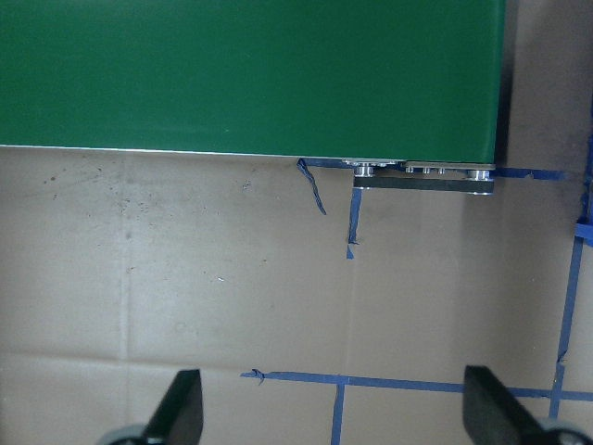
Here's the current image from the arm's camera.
How far apart are the surface at x=220, y=152 and the surface at x=497, y=305 in real space, point to point, in cm? Answer: 33 cm
Report the depth value at the surface at x=497, y=305. Report lengths in cm. Answer: 46 cm
Tell me the distance from the camera to the surface at x=515, y=34. Report lengths in cm. Answer: 43 cm
Quick check: how far is the surface at x=491, y=16 from the surface at x=203, y=345, in cm? Answer: 43 cm
